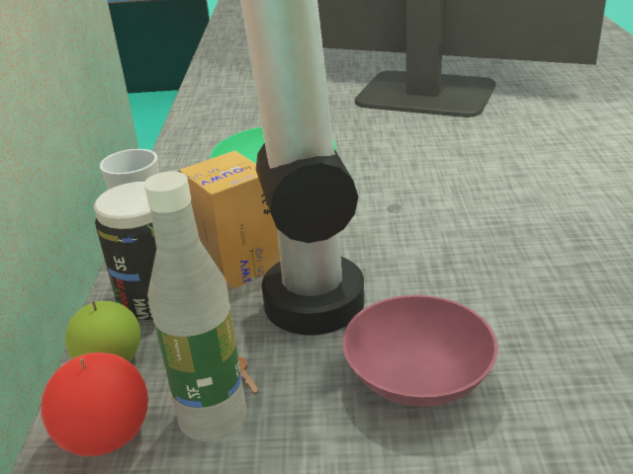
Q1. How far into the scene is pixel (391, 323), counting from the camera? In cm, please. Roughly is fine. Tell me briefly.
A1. 66 cm from the camera.

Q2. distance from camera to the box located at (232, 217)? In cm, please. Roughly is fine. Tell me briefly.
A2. Its depth is about 72 cm.

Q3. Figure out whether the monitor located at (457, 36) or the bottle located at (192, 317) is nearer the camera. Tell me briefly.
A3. the bottle

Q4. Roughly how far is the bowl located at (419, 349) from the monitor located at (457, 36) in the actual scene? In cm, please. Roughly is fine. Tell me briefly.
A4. Somewhere around 67 cm.

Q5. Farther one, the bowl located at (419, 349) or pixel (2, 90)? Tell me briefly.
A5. Looks like pixel (2, 90).

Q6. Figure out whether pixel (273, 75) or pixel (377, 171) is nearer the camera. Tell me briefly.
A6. Pixel (273, 75) sits closer.

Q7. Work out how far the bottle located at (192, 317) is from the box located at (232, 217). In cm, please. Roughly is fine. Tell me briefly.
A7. About 22 cm, straight-line.

